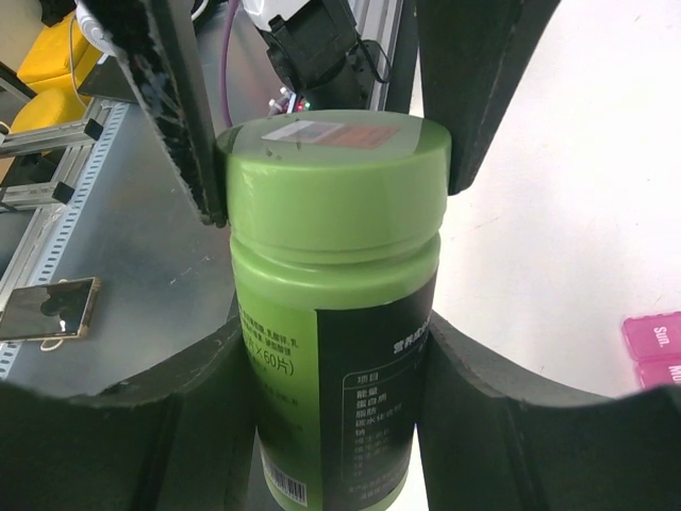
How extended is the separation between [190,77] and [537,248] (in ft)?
1.114

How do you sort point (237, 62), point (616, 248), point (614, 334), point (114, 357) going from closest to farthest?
point (614, 334)
point (616, 248)
point (114, 357)
point (237, 62)

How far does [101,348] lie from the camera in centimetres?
49.3

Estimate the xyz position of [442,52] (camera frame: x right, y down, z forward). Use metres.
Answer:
(0.021, -0.044, 0.087)

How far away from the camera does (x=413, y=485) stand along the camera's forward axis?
312 mm

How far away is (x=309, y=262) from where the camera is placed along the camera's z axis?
3.15 inches

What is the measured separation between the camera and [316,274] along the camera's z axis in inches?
3.22

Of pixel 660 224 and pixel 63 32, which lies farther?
pixel 63 32

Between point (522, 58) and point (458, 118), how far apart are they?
0.056 feet

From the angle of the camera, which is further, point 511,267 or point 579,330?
point 511,267

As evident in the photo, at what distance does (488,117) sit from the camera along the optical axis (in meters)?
0.081

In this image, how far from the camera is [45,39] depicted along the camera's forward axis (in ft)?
6.322

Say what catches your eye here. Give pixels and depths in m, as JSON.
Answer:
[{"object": "green bottle", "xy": [320, 427], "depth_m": 0.102}]

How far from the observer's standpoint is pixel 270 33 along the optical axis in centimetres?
36.4

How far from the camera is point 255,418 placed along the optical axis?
0.399 feet

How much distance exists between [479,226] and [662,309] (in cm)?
14.8

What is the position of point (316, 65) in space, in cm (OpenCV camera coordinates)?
(-2.4, -18.4, 38.8)

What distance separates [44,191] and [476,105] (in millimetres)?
756
